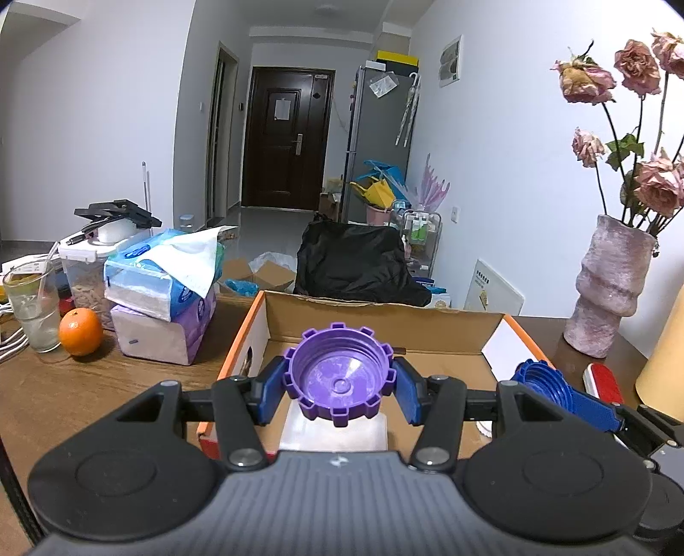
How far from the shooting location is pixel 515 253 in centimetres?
115.0

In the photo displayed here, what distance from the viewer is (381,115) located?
8.483 feet

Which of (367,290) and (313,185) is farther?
(313,185)

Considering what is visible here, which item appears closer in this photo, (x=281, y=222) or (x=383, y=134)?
(x=383, y=134)

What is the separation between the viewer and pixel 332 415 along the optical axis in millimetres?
125

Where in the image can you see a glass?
(32,308)

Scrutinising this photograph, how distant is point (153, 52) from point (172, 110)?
0.599 metres

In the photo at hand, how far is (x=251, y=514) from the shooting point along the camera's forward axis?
4.3cm

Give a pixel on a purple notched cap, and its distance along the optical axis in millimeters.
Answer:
(340, 373), 150 millimeters

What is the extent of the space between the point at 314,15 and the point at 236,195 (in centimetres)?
275.4

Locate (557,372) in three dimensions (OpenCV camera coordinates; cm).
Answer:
(15.3, 6.1, 18.2)

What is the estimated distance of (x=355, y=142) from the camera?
2.659 m

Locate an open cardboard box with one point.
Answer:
(385, 314)

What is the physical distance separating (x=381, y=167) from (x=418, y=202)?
45.6 centimetres

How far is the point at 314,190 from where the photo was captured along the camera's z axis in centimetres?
452.6

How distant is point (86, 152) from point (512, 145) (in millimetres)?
3141

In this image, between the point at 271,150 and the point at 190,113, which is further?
the point at 271,150

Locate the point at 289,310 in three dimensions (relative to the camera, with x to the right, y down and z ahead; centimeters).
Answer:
(-6.4, 3.1, 39.4)

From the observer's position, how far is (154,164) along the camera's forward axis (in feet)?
7.043

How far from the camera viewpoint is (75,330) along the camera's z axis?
28.6cm
